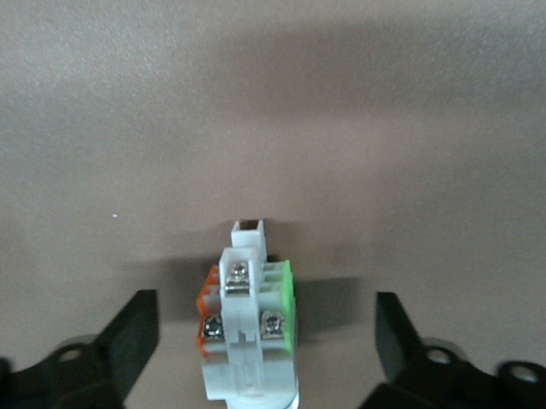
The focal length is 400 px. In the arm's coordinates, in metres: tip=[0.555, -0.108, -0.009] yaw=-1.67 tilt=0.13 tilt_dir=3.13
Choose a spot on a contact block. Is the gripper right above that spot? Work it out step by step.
Contact block: pixel (247, 321)
Spot straight below the gripper: (266, 317)
Offset right in the picture ≈ -0.003 m
Offset up in the picture ≈ 0.023 m
Picture right, in the arm's axes = (cos(yaw), sin(yaw)) = (cos(-1.67), sin(-1.67)) = (-0.099, -0.995)
Picture up, in the arm's axes = (-sin(yaw), cos(yaw)) = (0.995, -0.099)
Move = offset right * picture right + offset up * picture up = -0.003 * (-0.099, -0.995) + 0.023 * (0.995, -0.099) = (0.023, 0.001) m
Goal = tip + move = (0.555, -0.108) + (0.023, 0.001) = (0.578, -0.107) m
Distance to move = sqrt(0.023^2 + 0.001^2) = 0.023 m
Lined up (within 0.02 m)? 0.023 >= 0.02, so no
